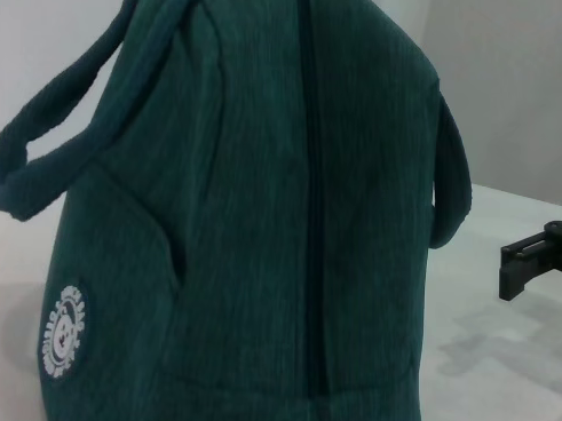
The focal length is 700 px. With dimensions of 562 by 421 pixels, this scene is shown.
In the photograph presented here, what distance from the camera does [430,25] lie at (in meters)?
1.593

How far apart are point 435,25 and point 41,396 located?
4.728ft

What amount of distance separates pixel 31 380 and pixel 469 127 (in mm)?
1434

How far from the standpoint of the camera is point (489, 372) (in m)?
0.414

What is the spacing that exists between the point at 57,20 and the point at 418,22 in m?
1.075

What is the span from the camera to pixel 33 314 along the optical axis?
0.387 m

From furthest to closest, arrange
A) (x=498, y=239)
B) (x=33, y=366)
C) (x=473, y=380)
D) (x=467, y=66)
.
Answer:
(x=467, y=66) → (x=498, y=239) → (x=473, y=380) → (x=33, y=366)

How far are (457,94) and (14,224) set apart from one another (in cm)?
129.3

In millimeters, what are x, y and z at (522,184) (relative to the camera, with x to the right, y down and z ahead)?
(563, -60, 1617)

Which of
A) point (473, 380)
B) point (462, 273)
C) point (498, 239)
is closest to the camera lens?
point (473, 380)

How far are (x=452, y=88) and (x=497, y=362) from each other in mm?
1271

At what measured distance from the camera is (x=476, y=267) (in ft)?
1.917

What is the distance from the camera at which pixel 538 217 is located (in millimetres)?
771

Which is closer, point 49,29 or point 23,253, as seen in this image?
point 23,253

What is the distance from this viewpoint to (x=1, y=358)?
1.128 feet

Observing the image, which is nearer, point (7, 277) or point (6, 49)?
point (7, 277)

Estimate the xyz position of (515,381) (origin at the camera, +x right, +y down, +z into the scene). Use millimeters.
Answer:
(138, 101, 408)

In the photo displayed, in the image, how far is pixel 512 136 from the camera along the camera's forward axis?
5.243 ft

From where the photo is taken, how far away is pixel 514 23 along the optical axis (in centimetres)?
153.7

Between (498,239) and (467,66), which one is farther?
(467,66)

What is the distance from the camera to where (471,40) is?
1573 mm

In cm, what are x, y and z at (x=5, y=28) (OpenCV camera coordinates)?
(-21.9, -14.6, 56.8)

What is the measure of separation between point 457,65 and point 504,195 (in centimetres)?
82.7
